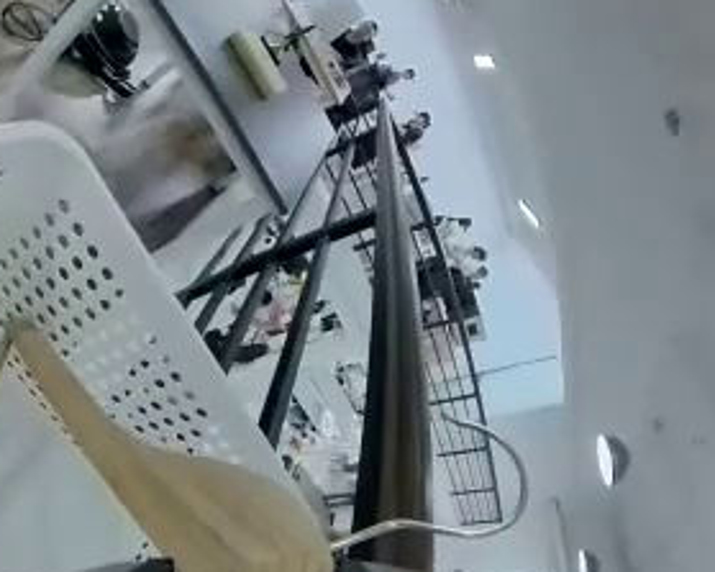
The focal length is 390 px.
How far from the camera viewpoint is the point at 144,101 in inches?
74.23

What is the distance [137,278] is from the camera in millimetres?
209

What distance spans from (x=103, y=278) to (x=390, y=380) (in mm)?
385

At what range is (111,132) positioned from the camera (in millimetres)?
1582

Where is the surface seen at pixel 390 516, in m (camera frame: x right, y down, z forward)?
(0.042, 0.222, 0.342)

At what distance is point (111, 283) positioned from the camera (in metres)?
0.209

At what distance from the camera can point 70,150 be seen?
17.5 centimetres

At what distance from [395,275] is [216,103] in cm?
62.5

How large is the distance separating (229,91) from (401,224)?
563mm

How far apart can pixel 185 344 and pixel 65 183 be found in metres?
0.122

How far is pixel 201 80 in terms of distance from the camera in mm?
886

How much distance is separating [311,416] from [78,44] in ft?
18.951

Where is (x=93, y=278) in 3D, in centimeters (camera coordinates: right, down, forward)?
(-16.1, -1.1, 20.7)

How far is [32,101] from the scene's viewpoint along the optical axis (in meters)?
1.185

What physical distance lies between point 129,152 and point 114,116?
20.6cm

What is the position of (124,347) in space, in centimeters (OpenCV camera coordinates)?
(-15.4, 3.7, 22.5)

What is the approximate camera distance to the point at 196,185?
6.864 feet

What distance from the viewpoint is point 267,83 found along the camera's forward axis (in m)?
1.170
